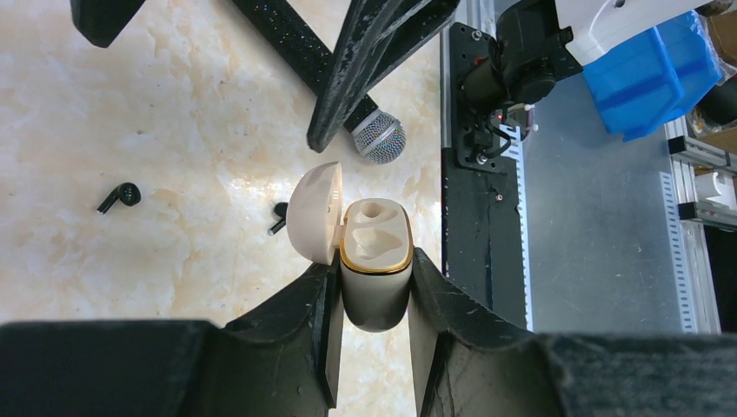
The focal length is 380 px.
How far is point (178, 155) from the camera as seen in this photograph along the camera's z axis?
0.316 m

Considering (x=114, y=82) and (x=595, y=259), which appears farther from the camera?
(x=595, y=259)

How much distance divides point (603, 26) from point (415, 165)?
0.699ft

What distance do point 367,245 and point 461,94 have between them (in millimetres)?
400

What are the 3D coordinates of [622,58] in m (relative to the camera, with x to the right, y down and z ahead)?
(0.363, -0.219, 0.543)

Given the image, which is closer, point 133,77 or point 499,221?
point 133,77

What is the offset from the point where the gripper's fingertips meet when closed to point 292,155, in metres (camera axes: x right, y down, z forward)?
(-0.079, -0.071, 0.213)

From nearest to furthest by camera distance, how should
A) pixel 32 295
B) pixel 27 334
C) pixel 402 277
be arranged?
1. pixel 27 334
2. pixel 402 277
3. pixel 32 295

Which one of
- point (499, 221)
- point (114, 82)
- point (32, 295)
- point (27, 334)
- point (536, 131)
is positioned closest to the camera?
point (27, 334)

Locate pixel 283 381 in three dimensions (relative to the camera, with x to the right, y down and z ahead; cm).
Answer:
(-1.3, 2.5, 5.5)

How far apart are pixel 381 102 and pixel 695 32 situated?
0.526 metres

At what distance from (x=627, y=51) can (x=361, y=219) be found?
604mm

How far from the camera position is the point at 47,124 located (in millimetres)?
278

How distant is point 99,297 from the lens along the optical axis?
27.3 cm

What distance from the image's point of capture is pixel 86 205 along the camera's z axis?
28.0cm

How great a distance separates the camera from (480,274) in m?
0.437

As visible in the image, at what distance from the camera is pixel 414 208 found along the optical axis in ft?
1.363

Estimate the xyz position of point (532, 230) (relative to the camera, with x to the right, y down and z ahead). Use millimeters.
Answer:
(205, 29, 487)

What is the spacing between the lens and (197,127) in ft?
1.073

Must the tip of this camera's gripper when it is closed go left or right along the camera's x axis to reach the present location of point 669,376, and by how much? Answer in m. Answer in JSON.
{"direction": "right", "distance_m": 0.024}

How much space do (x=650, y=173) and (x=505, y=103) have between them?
0.393 metres

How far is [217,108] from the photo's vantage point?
338 millimetres

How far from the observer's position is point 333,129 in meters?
0.121

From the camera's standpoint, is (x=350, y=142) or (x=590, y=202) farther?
(x=590, y=202)

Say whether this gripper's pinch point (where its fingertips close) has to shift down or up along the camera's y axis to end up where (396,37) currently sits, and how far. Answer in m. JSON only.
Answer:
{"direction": "up", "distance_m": 0.082}

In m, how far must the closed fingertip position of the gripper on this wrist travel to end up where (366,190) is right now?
0.246

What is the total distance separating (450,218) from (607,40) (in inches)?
8.83
